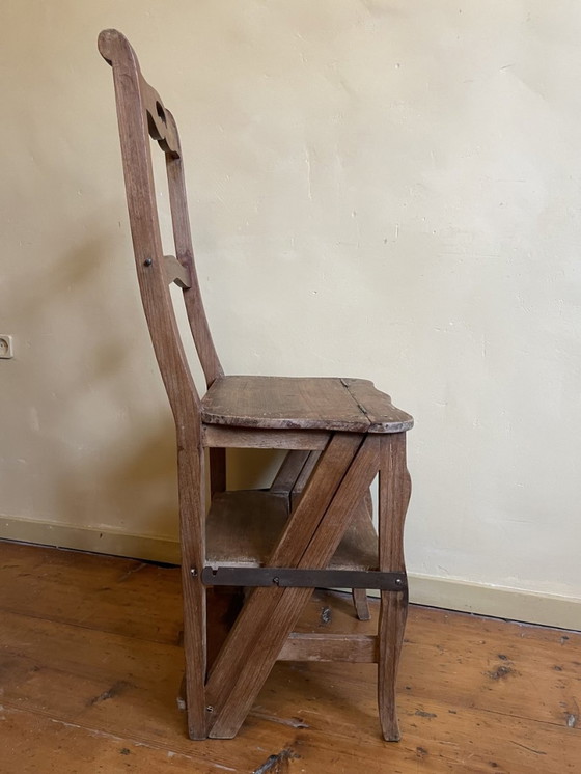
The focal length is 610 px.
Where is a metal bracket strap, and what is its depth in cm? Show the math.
Location: (303, 579)
Edge pixels: (191, 571), (407, 581)
Apparent size = √((407 - 191)² + (581 - 571)²) = 216 px
True size ≈ 30.9 cm
Depth = focal length · true size / apparent size = 610 · 30.9 / 216 = 87.3 cm
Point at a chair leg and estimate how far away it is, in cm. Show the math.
Location: (392, 563)
Edge pixels: (388, 740), (394, 435)
Apparent size = √((394 - 388)² + (740 - 435)²) = 305 px
True size ≈ 44.0 cm
Depth = focal length · true size / apparent size = 610 · 44.0 / 305 = 88.0 cm
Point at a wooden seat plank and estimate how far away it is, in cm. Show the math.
Location: (301, 405)
Edge pixels: (203, 398), (409, 415)
Apparent size = √((409 - 203)² + (415 - 398)²) = 207 px
True size ≈ 30.9 cm
Depth = focal length · true size / apparent size = 610 · 30.9 / 207 = 91.1 cm
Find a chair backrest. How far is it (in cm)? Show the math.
Location: (145, 225)
Edge pixels: (123, 35), (189, 418)
Apparent size = √((189 - 123)² + (418 - 35)²) = 389 px
True size ≈ 51.5 cm
Depth = focal length · true size / apparent size = 610 · 51.5 / 389 = 80.8 cm
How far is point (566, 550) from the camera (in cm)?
123.4
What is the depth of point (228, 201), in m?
1.27
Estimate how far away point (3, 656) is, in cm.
108.7
